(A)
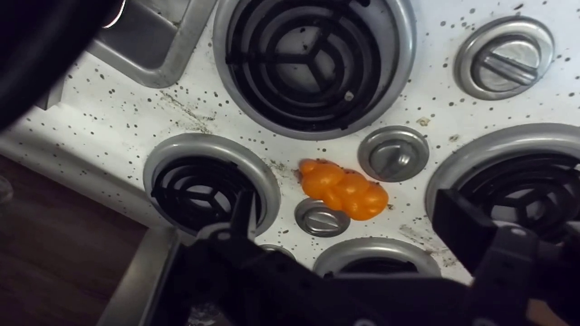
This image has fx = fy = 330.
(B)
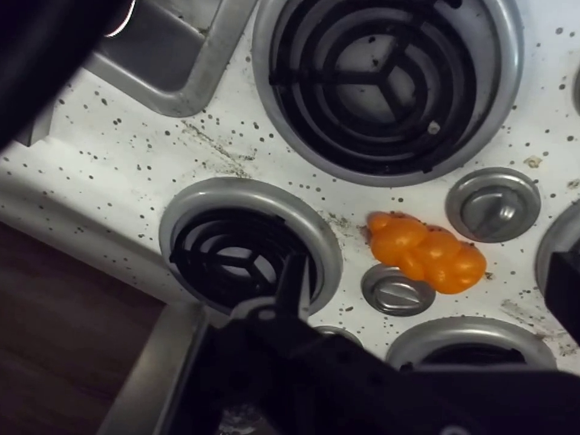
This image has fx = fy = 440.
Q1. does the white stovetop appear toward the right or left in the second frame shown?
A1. left

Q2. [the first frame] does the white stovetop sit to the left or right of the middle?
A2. left

